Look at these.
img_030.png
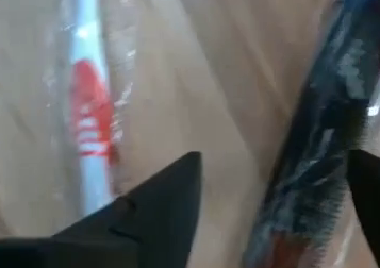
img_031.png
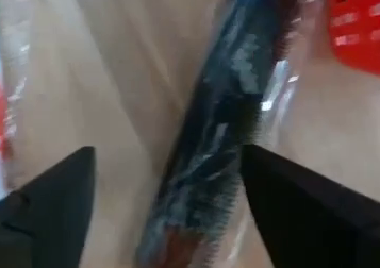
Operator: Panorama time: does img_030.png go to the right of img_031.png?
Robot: no
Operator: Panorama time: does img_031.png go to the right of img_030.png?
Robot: yes
